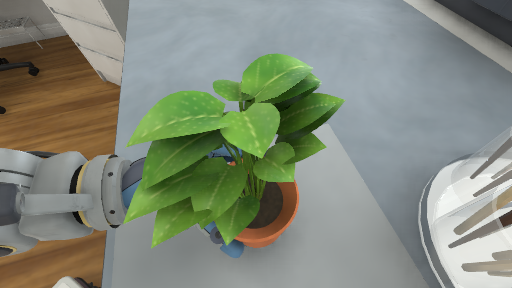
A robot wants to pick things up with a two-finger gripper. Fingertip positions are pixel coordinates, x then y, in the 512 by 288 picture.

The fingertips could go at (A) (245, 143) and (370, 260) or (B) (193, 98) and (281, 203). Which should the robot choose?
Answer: B

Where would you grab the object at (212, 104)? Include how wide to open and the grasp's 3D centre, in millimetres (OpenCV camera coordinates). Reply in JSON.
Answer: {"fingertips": [[216, 95], [315, 168]], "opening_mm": 79, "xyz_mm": [2, -10, 132]}

